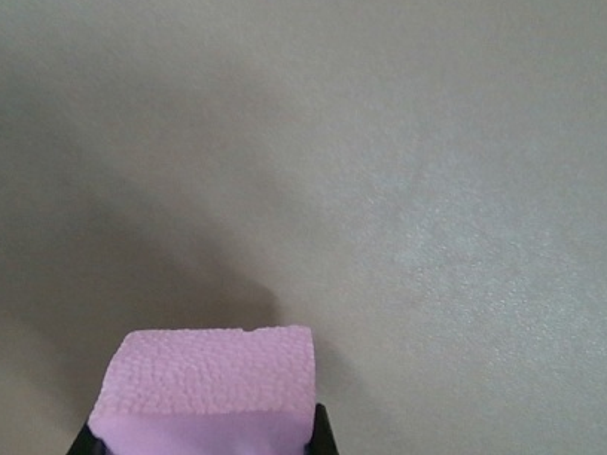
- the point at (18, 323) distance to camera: 204 mm
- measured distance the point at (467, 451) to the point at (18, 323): 174 mm
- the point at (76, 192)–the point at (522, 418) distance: 183 mm
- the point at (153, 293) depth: 206 mm
